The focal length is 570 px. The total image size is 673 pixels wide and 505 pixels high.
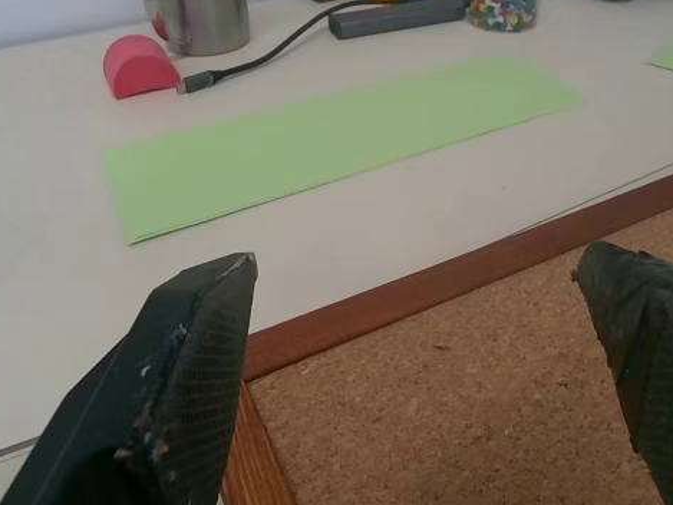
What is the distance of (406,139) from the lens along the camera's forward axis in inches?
13.13

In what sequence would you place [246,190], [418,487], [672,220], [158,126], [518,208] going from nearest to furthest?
[418,487], [672,220], [518,208], [246,190], [158,126]

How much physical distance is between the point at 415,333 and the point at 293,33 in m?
0.375

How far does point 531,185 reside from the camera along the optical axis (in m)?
0.289

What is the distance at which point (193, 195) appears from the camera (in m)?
0.300

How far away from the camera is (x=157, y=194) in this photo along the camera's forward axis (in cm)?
30.1

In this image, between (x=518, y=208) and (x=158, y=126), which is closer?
(x=518, y=208)

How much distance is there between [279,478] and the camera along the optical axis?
0.164 metres

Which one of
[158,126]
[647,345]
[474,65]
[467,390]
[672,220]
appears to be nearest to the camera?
[647,345]

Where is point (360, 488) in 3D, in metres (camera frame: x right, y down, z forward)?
(0.007, 0.066, 0.162)

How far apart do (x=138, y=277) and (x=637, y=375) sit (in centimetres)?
21.6

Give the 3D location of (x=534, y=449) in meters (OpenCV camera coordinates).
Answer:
(0.059, 0.059, 0.167)

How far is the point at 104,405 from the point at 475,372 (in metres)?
0.146

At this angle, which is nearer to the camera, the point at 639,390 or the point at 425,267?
the point at 639,390

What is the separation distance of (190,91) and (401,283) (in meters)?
0.260

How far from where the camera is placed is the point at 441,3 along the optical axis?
1.663ft

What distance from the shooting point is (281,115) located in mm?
369

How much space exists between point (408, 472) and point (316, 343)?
5.5cm

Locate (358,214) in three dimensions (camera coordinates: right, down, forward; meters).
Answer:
(0.011, -0.019, 0.279)

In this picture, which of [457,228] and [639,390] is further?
[457,228]

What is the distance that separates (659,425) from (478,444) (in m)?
0.100

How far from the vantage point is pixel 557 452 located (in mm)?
165

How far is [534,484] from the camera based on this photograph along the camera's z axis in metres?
0.159
